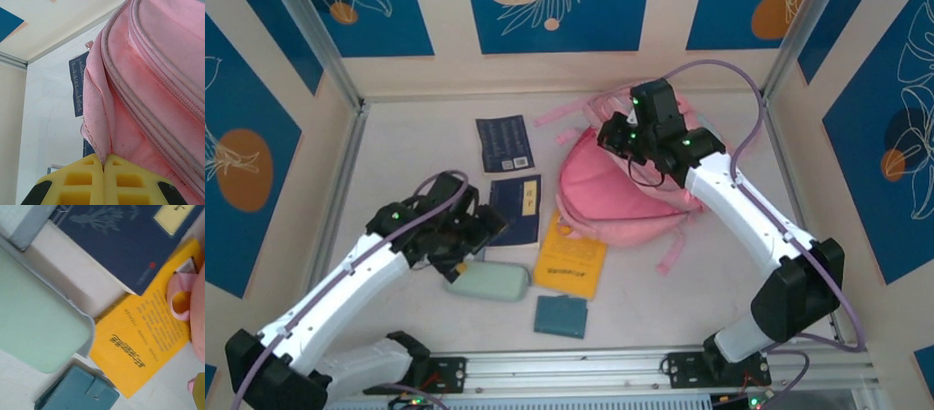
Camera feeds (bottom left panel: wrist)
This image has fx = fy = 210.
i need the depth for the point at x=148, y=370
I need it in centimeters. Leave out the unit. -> 33.0
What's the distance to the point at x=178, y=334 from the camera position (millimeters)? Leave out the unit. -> 335
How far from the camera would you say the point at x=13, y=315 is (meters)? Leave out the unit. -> 0.174
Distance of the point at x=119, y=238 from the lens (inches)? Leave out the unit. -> 9.0
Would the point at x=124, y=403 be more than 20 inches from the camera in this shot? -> No
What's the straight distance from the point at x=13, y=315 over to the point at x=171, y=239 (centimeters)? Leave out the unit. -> 19.2
